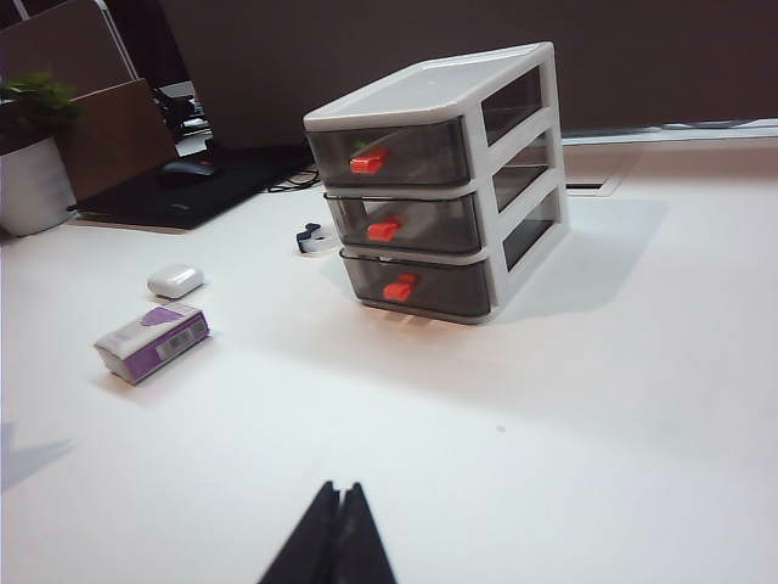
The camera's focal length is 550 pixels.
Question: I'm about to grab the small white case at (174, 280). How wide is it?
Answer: ~52 millimetres

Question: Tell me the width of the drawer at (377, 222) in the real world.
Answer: ~38 millimetres

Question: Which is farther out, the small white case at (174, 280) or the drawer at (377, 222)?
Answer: The small white case

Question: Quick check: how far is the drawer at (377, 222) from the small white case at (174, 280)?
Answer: ~266 millimetres

